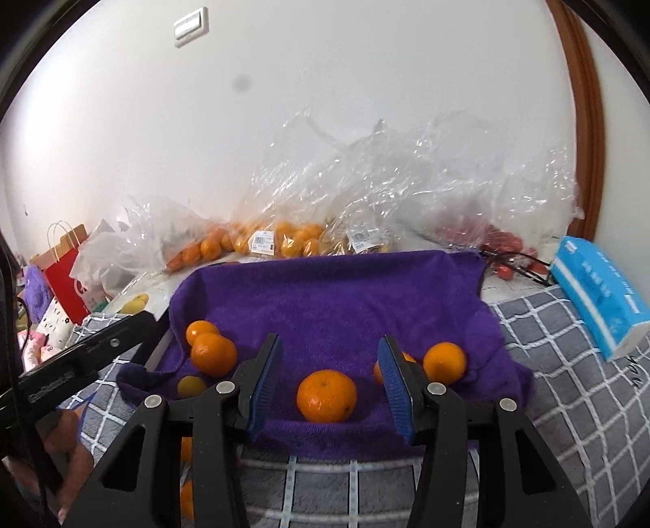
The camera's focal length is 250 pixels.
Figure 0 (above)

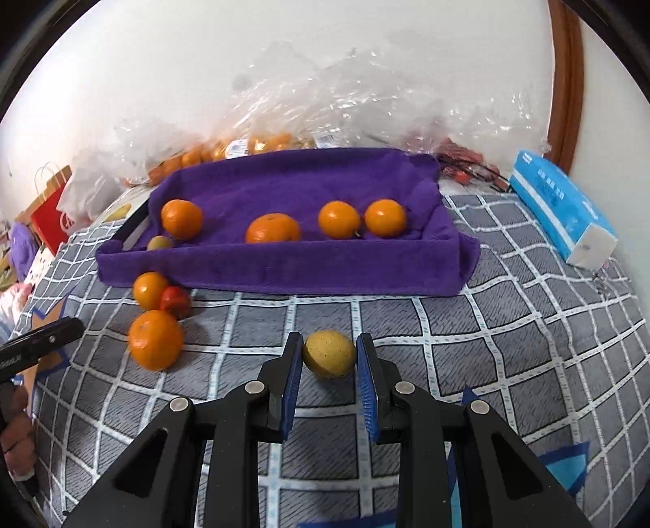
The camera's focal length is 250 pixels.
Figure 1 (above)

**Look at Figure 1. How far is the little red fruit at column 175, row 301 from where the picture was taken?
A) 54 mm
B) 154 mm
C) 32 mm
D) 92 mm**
B

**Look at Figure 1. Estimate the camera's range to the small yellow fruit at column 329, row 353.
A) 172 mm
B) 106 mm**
B

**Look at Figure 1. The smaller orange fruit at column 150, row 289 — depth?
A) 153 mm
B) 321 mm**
A

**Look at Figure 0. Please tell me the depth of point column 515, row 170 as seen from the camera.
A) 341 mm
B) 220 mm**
A

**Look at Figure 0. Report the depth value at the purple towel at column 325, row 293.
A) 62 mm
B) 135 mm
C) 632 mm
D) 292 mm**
D

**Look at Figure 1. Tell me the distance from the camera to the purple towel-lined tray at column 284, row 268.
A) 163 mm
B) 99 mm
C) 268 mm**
A

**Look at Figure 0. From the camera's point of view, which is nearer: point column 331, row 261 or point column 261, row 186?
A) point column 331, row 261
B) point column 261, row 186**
A

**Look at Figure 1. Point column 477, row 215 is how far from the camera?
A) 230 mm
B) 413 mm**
A

